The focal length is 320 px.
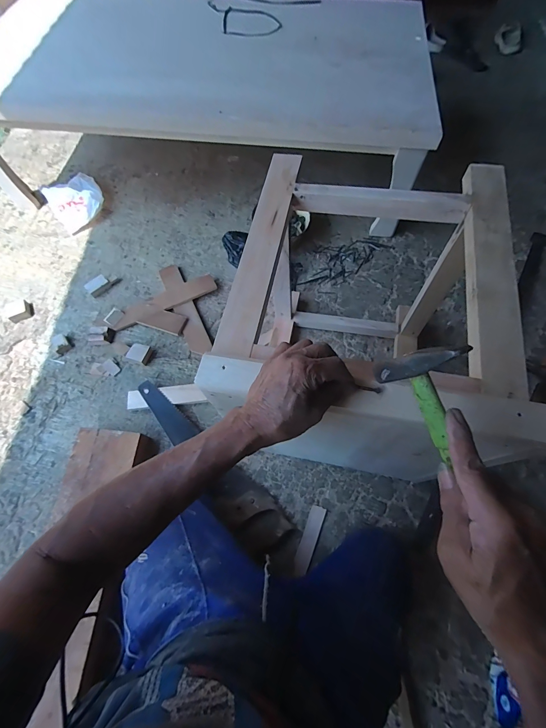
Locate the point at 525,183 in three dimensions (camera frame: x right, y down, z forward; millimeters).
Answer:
(903, -648, 1157)

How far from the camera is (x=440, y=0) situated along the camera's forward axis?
178.4 cm

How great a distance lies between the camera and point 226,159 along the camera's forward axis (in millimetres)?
1279

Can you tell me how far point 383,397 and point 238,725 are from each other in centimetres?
34.5

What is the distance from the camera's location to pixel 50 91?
0.92 m

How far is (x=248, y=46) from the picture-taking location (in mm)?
982

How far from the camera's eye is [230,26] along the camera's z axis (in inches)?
39.64

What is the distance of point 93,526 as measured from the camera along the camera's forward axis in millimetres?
292

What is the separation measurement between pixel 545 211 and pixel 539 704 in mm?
1414

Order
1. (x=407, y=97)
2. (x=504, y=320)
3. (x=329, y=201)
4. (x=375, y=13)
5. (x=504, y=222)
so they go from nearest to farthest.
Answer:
(x=504, y=320) → (x=504, y=222) → (x=329, y=201) → (x=407, y=97) → (x=375, y=13)

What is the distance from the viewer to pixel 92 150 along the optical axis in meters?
1.32

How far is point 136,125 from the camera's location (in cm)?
96.8

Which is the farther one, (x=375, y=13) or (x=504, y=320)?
(x=375, y=13)

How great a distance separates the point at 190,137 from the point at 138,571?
1.02 metres

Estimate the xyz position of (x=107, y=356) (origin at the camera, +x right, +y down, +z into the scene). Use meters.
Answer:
(-0.481, -0.023, 0.939)

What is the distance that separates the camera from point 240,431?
325 mm

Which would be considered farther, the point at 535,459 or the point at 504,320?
the point at 535,459

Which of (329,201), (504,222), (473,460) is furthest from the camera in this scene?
(329,201)

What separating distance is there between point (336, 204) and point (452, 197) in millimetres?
185

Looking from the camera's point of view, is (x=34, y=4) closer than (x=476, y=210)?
No

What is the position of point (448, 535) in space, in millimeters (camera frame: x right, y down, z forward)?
(138, 135, 254)

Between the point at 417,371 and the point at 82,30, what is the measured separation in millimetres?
1439

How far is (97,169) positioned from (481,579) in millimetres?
1613
